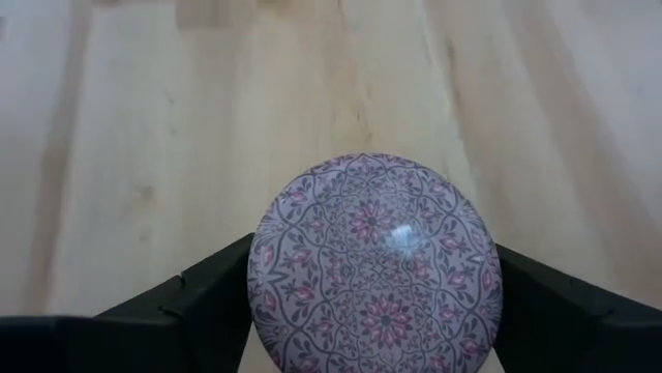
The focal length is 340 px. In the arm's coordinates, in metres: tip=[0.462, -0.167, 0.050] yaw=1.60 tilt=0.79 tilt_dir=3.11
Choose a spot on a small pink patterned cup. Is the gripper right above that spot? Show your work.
Small pink patterned cup: at (374, 263)
Going straight down, the gripper lands at: (364, 248)
Offset right in the picture ≈ -0.002 m
Offset up in the picture ≈ -0.012 m
Picture right, in the arm's axes = (cos(yaw), sin(yaw)) = (cos(1.60), sin(1.60)) = (-0.029, 1.000)
Picture up, in the arm's axes = (-sin(yaw), cos(yaw)) = (-1.000, -0.029)
Move = offset right × picture right + offset up × picture up = -0.002 × (-0.029, 1.000) + (-0.012) × (-1.000, -0.029) = (0.012, -0.002) m
New position = tip + move = (0.462, -0.167) + (0.012, -0.002) = (0.474, -0.169) m
Length of the move = √(0.012² + (-0.002)²) = 0.012 m
Lined up (within 0.02 m)? 0.012 < 0.02, so yes
